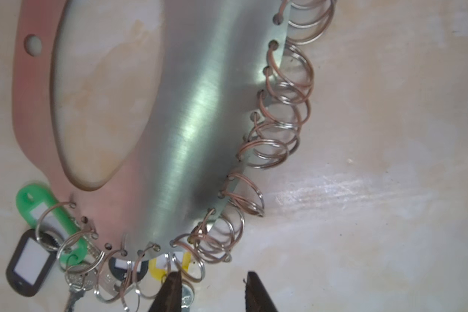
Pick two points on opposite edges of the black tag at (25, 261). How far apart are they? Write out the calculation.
True size ≈ 2.2 cm
Edge pixels: (13, 254), (47, 273)
Apparent size = √((47 - 13)² + (273 - 254)²) = 39 px
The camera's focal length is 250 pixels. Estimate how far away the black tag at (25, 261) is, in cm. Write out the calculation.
Distance = focal length · true size / apparent size = 250 · 2.2 / 39 = 14.1 cm
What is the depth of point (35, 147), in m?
0.130
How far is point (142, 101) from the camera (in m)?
0.122
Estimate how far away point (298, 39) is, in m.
0.111
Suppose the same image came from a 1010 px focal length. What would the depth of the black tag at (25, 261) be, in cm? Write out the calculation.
Distance = focal length · true size / apparent size = 1010 · 2.2 / 39 = 57.0 cm
